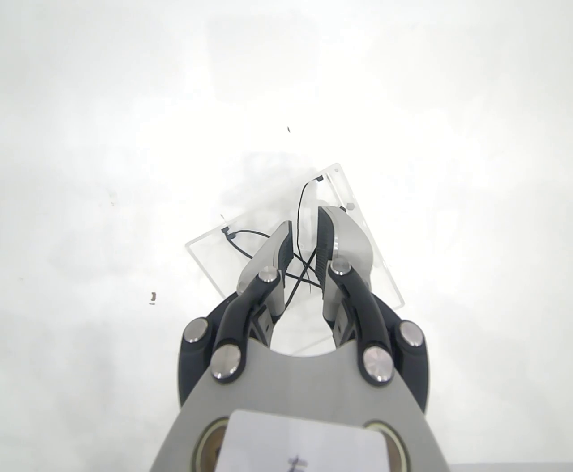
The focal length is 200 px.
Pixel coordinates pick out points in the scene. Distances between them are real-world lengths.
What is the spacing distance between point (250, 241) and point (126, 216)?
0.092 metres

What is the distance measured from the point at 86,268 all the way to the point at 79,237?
0.026 m

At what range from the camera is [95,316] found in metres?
0.168

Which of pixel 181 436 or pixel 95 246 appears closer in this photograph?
pixel 181 436

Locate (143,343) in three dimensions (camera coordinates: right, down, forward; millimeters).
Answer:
(-141, 108, 176)

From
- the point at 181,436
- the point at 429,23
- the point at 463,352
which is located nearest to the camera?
the point at 181,436

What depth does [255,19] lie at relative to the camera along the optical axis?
11.7 centimetres

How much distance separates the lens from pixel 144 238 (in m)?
0.151

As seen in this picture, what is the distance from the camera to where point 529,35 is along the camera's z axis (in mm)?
120

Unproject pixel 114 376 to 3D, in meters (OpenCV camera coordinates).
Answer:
(-0.175, 0.145, 0.184)

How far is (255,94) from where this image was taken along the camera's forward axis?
0.417ft

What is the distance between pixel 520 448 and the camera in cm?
22.2

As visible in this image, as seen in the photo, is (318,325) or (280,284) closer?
(280,284)

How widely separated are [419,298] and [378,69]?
6.86 inches

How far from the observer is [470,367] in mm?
188

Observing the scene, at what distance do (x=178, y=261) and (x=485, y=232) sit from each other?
240 millimetres

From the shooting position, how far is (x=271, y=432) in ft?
0.142
